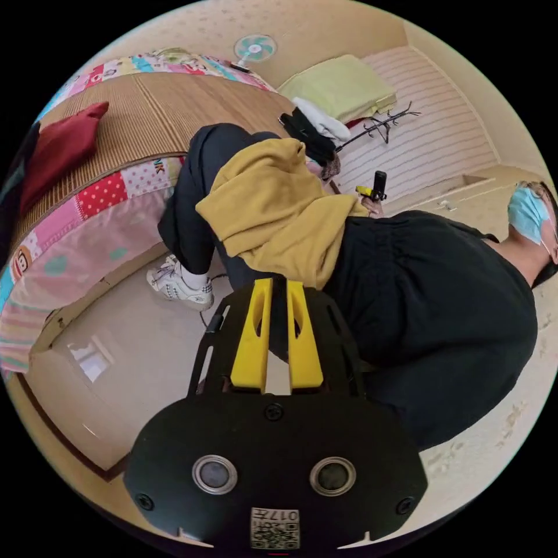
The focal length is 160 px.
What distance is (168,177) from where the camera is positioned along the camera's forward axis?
30.6cm

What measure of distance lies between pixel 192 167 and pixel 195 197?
2.91 inches

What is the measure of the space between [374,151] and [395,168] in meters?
0.410

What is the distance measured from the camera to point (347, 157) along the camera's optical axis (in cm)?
199.5

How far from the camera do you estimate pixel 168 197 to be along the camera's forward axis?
1.146 feet

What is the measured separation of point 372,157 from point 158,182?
278.7 cm

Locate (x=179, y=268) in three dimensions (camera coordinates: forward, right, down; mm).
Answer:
(533, -376, -63)

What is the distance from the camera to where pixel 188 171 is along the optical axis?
0.288 m

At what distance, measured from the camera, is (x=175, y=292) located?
548 millimetres

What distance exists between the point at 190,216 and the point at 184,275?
9.49 inches

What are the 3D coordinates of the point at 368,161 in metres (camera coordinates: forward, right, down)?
(1.861, 1.319, -1.893)

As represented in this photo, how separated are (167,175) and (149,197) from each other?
0.074 m

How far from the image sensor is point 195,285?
1.770 ft

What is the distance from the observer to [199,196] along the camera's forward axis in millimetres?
323

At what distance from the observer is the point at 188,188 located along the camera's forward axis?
1.029 ft

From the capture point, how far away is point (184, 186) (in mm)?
313

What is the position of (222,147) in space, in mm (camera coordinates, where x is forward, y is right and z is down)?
(252, -123, -283)
